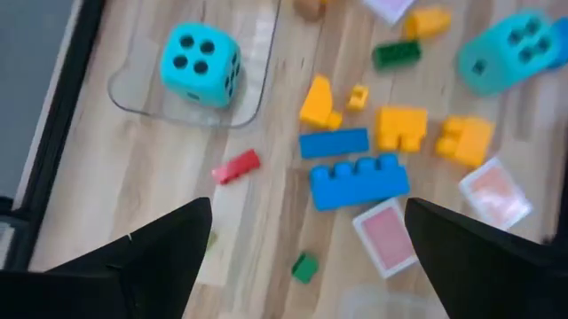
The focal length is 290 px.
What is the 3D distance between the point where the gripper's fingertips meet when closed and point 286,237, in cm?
30.9

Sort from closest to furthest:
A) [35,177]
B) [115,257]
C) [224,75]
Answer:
[115,257]
[224,75]
[35,177]

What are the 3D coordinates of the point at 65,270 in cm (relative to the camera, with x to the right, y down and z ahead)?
(-4.4, 2.2, 5.7)

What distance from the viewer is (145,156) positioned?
40.9 centimetres

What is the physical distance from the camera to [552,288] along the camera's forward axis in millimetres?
55

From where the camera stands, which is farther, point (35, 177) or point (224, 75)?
point (35, 177)

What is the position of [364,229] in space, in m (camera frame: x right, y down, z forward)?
(0.108, 0.093, 0.395)

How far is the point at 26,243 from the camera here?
38.1cm

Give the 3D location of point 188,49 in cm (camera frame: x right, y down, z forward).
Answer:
(-11.5, -13.4, 33.8)

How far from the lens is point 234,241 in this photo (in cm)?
40.3

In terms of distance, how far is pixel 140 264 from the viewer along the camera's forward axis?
0.063m

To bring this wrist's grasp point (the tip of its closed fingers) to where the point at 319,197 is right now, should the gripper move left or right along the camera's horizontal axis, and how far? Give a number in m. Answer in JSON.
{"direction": "right", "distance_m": 0.035}

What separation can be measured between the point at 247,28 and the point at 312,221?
30.2 cm

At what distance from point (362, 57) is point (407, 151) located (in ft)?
0.516

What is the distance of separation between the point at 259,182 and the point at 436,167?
0.853 feet

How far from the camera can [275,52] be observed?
0.428m

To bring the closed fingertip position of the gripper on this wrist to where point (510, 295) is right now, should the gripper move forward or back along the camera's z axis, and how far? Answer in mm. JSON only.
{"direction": "back", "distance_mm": 46}

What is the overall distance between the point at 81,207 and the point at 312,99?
1.169 ft

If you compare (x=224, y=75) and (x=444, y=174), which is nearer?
(x=224, y=75)

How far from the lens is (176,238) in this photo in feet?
0.256

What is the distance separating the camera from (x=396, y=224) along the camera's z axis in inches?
15.62

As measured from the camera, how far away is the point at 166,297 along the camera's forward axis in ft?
0.243

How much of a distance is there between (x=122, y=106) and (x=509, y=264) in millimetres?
464

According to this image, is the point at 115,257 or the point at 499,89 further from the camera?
the point at 499,89

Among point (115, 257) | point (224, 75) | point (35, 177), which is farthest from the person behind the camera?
point (35, 177)

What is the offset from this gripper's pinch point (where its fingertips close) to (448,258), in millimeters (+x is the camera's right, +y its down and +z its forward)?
(37, 9, -27)

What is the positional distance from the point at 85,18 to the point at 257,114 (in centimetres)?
28.4
